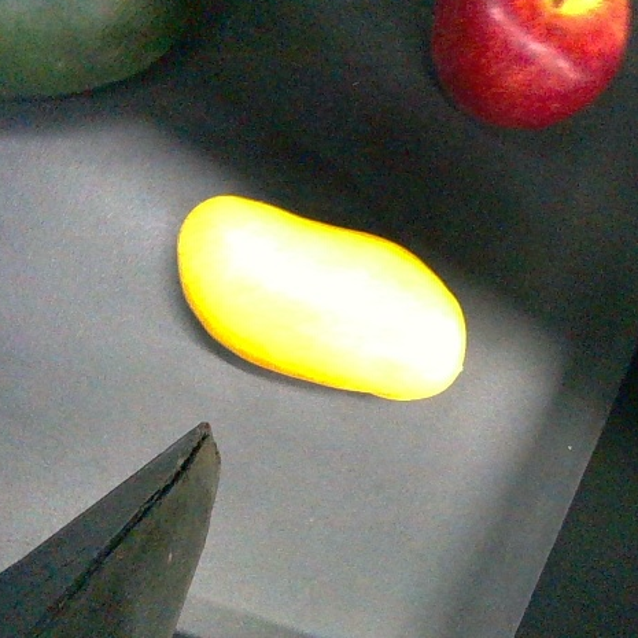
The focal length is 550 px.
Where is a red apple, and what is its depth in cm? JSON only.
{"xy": [531, 41], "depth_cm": 20.8}
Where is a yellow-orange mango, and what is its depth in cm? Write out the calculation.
Position in the image: (320, 299)
Edge pixels: (177, 260), (465, 345)
Size in the image = √((465 − 177)² + (345 − 260)²) = 300 px
Actual size ≈ 11.3 cm
Distance from the camera = focal length × actual size ÷ size in the image = 550 × 11.3 ÷ 300 = 20.7 cm
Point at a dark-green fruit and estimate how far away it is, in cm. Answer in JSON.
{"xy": [44, 26], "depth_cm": 17.2}
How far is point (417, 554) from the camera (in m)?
0.254
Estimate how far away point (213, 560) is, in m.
0.227
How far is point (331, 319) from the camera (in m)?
0.195
